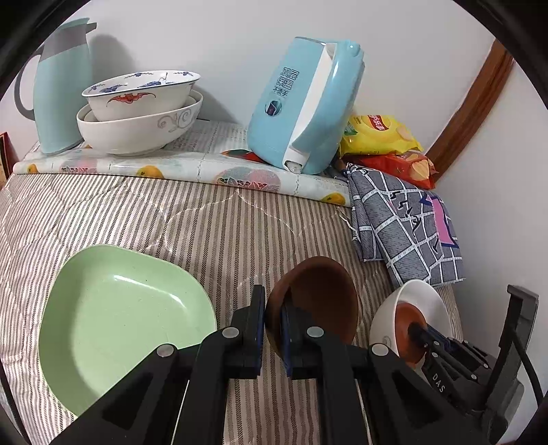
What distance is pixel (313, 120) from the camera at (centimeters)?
I'd estimate 18.5 cm.
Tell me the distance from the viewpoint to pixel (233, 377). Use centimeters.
Approximately 6.5 cm.
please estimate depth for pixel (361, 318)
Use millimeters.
It's about 211 mm away.
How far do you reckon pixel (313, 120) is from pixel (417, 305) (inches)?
Around 9.4 in.
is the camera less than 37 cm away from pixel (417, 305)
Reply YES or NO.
YES
